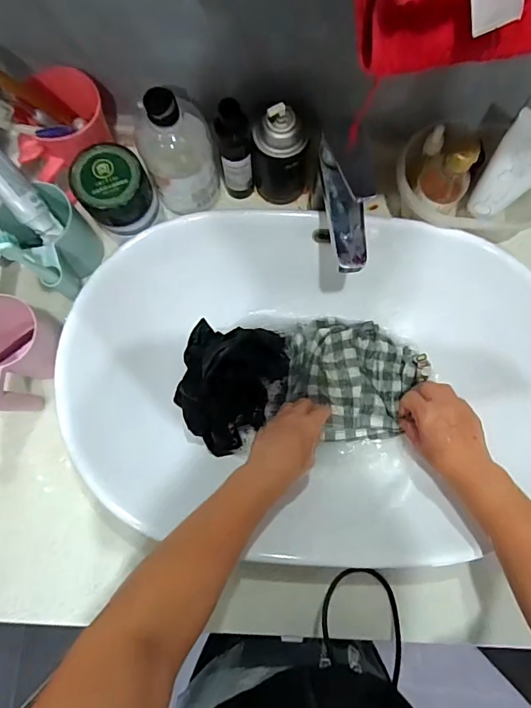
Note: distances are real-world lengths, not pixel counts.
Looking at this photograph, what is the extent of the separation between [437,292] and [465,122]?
0.200 meters

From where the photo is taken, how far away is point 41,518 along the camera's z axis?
1.722 ft

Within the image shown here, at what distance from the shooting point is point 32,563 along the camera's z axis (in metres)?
0.517

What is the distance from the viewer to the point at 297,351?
1.985 feet

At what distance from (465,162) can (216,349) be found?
1.126ft

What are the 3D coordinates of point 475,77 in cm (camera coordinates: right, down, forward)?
(22.3, -29.3, 46.8)

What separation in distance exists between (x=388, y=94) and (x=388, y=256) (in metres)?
0.181

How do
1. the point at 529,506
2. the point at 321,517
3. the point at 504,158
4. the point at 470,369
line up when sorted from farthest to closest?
the point at 470,369 → the point at 321,517 → the point at 504,158 → the point at 529,506

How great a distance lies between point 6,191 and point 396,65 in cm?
38.5

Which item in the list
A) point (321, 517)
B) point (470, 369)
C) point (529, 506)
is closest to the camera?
point (529, 506)

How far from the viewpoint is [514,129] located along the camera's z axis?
429 millimetres

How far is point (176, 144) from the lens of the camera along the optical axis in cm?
48.3

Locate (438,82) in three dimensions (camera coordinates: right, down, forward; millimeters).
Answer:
(187, -293, 479)

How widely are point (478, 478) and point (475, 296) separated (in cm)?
23.3

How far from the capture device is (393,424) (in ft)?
1.932

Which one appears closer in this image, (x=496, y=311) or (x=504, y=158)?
(x=504, y=158)

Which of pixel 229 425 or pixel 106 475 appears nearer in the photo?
pixel 106 475

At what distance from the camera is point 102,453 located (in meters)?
0.500

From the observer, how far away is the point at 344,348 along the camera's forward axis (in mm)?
605

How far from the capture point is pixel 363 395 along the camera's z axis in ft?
1.953

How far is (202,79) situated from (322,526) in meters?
0.521

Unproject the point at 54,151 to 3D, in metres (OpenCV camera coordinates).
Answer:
(-0.232, -0.223, 0.515)

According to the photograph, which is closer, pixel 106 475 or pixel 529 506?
pixel 529 506
